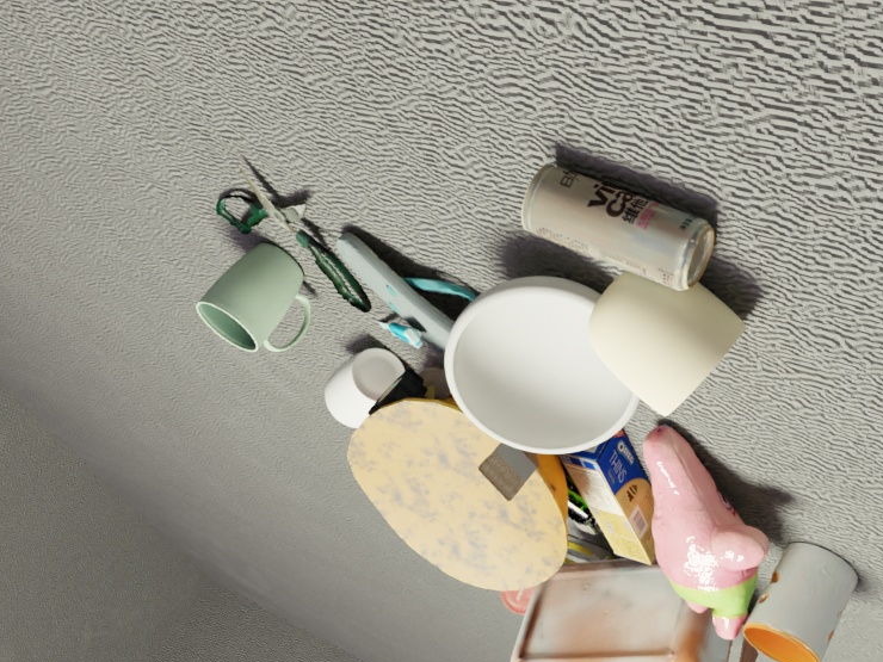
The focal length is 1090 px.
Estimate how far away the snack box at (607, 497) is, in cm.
119.9
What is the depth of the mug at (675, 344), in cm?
85.9
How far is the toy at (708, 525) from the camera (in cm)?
111.0
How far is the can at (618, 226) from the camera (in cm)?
80.3
